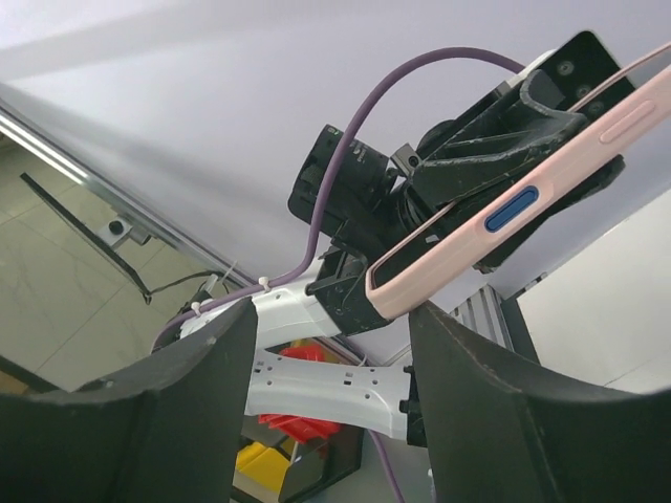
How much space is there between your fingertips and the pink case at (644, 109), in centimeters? 11.2 centimeters.
